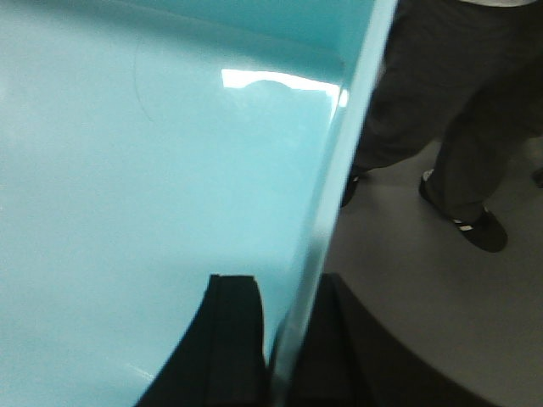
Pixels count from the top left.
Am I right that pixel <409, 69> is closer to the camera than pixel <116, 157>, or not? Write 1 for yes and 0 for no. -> 0
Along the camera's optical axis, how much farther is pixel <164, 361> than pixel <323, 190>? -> About 2.4 in
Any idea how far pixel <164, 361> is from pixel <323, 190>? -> About 4.4 in
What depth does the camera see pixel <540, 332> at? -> About 44.5 in
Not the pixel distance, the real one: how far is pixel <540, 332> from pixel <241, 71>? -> About 49.8 in
